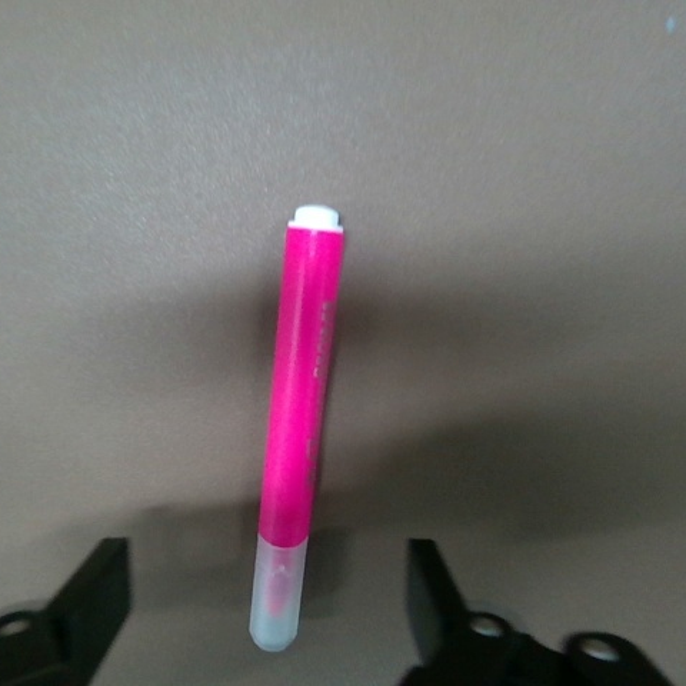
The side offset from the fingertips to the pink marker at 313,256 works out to 0.013 m to the right.
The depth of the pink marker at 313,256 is 0.145 m.
